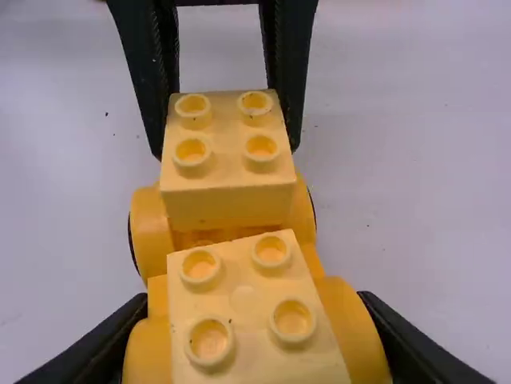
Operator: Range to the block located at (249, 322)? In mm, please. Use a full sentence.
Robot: Relative to the camera, the block located at (249, 322) sits at a depth of 65 mm.
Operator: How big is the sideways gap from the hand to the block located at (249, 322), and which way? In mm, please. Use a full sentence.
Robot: The arm's lateral step to align the jaws with the block located at (249, 322) is 2 mm to the left.
